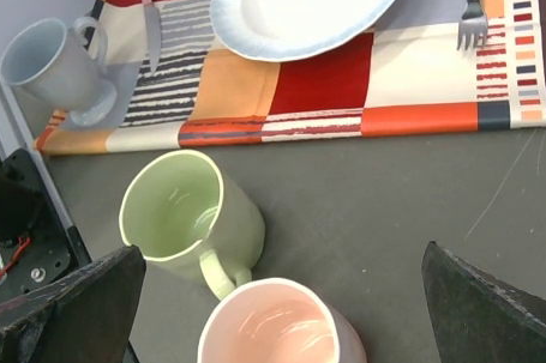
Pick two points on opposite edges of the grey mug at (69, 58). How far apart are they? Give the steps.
Actual size ≈ 10.2 cm
Opposite edges: (45, 101), (93, 18)
Apparent size = √((93 - 45)² + (101 - 18)²) = 96 px
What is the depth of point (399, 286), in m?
0.34
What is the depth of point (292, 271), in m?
0.38
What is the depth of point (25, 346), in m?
0.08
